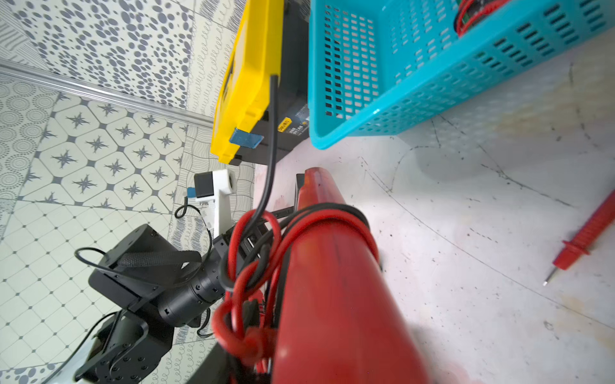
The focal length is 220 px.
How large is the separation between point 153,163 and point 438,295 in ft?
2.737

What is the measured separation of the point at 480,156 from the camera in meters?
0.194

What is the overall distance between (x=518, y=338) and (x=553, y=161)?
4.84 inches

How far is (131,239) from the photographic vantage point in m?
0.265

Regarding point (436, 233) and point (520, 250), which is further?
point (436, 233)

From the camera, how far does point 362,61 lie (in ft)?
0.967

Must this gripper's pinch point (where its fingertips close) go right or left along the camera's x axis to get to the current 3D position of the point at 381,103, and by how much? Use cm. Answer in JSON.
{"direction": "right", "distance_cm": 5.8}

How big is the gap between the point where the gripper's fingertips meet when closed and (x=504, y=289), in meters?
0.173

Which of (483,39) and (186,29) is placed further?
(186,29)

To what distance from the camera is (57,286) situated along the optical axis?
0.558 metres

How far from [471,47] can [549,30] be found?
57 mm

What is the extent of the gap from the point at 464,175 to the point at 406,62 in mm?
156

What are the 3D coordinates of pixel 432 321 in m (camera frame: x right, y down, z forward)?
(0.125, 0.121, 0.210)

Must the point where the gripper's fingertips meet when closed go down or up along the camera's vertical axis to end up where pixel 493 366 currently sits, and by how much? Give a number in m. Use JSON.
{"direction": "down", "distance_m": 0.079}

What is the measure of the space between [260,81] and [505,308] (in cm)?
34.1

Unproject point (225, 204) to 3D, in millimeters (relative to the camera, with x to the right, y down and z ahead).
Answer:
(-111, 20, 300)

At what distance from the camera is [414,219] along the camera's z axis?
0.793 ft

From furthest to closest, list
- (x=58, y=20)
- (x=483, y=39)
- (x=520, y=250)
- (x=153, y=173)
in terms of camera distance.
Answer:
(x=153, y=173) > (x=58, y=20) > (x=520, y=250) > (x=483, y=39)

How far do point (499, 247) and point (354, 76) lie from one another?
0.762 feet

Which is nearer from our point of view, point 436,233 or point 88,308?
point 436,233

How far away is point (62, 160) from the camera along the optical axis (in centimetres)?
61.3

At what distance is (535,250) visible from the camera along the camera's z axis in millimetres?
156

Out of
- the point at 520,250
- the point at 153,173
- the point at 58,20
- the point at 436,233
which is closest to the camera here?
the point at 520,250

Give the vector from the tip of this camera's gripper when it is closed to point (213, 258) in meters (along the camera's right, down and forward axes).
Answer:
(-0.119, 0.034, 0.185)

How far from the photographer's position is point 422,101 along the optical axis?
0.608 feet

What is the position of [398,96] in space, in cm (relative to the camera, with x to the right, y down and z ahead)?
(6.6, -6.1, 15.2)

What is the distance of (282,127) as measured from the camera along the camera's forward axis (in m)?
0.434
